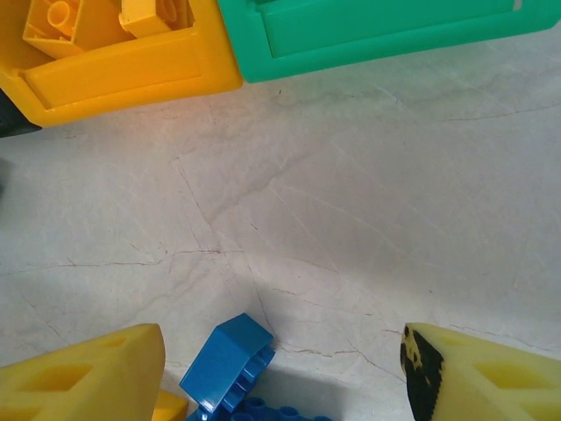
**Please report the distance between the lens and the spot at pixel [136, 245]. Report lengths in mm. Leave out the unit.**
195

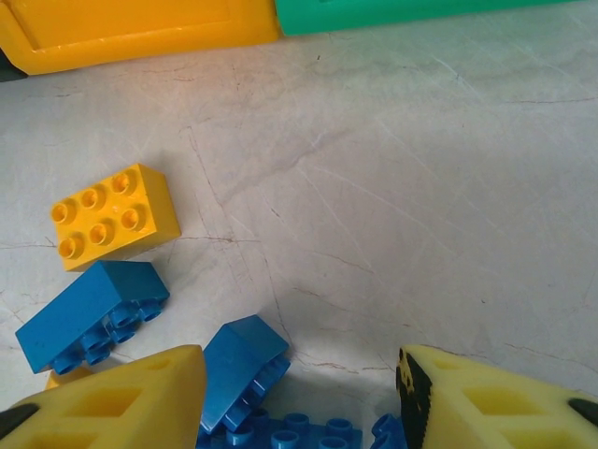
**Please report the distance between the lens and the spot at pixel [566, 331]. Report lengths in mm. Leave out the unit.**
126

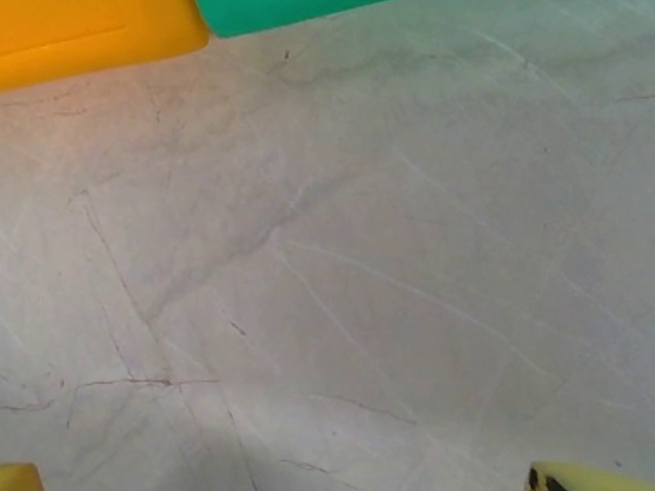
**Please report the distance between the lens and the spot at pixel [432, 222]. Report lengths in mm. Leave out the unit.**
158

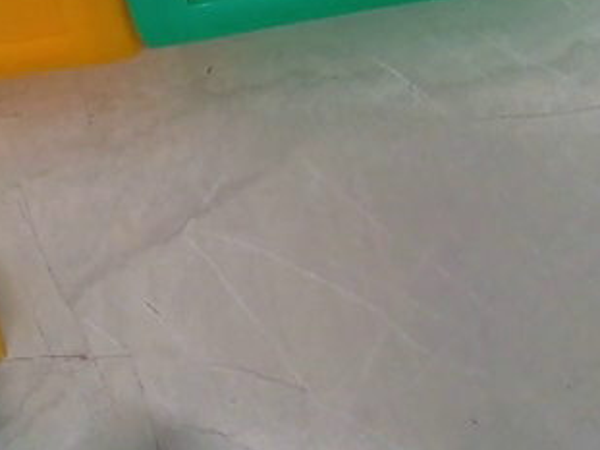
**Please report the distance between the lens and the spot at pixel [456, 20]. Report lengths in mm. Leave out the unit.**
209

